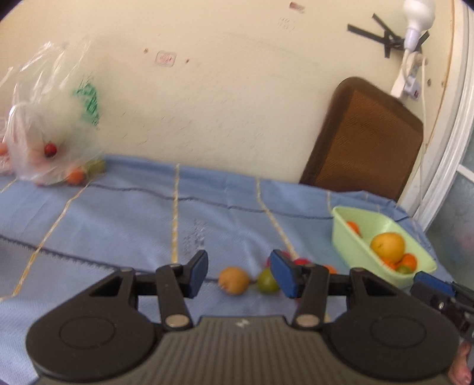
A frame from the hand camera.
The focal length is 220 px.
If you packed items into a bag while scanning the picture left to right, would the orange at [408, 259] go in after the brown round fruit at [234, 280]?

yes

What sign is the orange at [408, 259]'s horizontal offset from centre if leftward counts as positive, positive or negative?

negative

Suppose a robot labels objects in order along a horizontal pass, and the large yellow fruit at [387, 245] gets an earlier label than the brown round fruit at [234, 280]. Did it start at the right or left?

right

